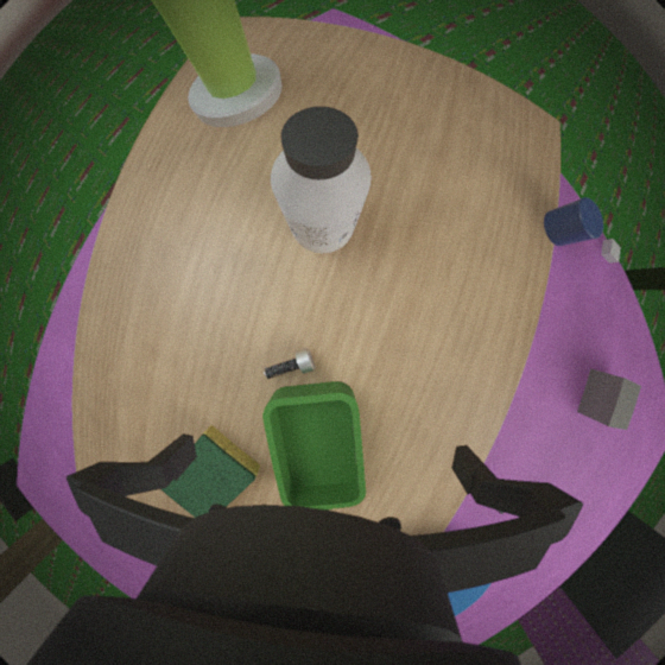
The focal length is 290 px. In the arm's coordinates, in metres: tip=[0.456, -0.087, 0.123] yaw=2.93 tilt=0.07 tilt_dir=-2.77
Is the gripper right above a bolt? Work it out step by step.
Bolt: at (292, 365)
Going straight down, the gripper lands at: (323, 380)
Error right in the image: about -0.023 m
Error up in the image: about 0.015 m
Image right, in the arm's axes = (cos(yaw), sin(yaw)) = (cos(2.93), sin(2.93)) = (-0.978, 0.210)
Image up, in the arm's axes = (-sin(yaw), cos(yaw)) = (-0.210, -0.978)
Move = error right * image right + error up * image up = -0.023 * (-0.978, 0.210) + 0.015 * (-0.210, -0.978) = (0.019, -0.019) m
Goal = tip + move = (0.456, -0.087) + (0.019, -0.019) = (0.475, -0.106) m
Distance to move = sqrt(0.019^2 + (-0.019)^2) = 0.027 m
Lined up (within 0.02 m)? 0.027 >= 0.02, so no
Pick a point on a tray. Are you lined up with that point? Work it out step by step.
Tray: at (316, 445)
Going straight down, the gripper lands at: (323, 380)
Error right in the image: about -0.005 m
Error up in the image: about -0.058 m
Image right, in the arm's axes = (cos(yaw), sin(yaw)) = (cos(2.93), sin(2.93)) = (-0.978, 0.210)
Image up, in the arm's axes = (-sin(yaw), cos(yaw)) = (-0.210, -0.978)
Move = error right * image right + error up * image up = -0.005 * (-0.978, 0.210) + (-0.058) * (-0.210, -0.978) = (0.017, 0.056) m
Goal = tip + move = (0.456, -0.087) + (0.017, 0.056) = (0.473, -0.031) m
Distance to move = sqrt(0.017^2 + 0.056^2) = 0.059 m
Lined up (within 0.02 m)? 0.059 >= 0.02, so no
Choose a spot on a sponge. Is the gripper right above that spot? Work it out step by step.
Sponge: at (213, 474)
Going straight down, the gripper lands at: (323, 380)
Error right in the image: about -0.092 m
Error up in the image: about -0.082 m
Image right, in the arm's axes = (cos(yaw), sin(yaw)) = (cos(2.93), sin(2.93)) = (-0.978, 0.210)
Image up, in the arm's axes = (-sin(yaw), cos(yaw)) = (-0.210, -0.978)
Move = error right * image right + error up * image up = -0.092 * (-0.978, 0.210) + (-0.082) * (-0.210, -0.978) = (0.107, 0.061) m
Goal = tip + move = (0.456, -0.087) + (0.107, 0.061) = (0.563, -0.026) m
Distance to move = sqrt(0.107^2 + 0.061^2) = 0.123 m
Lined up (within 0.02 m)? 0.123 >= 0.02, so no
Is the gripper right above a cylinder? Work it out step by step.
Cylinder: at (574, 222)
Going straight down, the gripper lands at: (323, 380)
Error right in the image: about 0.215 m
Error up in the image: about 0.144 m
Image right, in the arm's axes = (cos(yaw), sin(yaw)) = (cos(2.93), sin(2.93)) = (-0.978, 0.210)
Image up, in the arm's axes = (-sin(yaw), cos(yaw)) = (-0.210, -0.978)
Move = error right * image right + error up * image up = 0.215 * (-0.978, 0.210) + 0.144 * (-0.210, -0.978) = (-0.241, -0.096) m
Goal = tip + move = (0.456, -0.087) + (-0.241, -0.096) = (0.215, -0.183) m
Distance to move = sqrt((-0.241)^2 + (-0.096)^2) = 0.259 m
Lined up (within 0.02 m)? 0.259 >= 0.02, so no
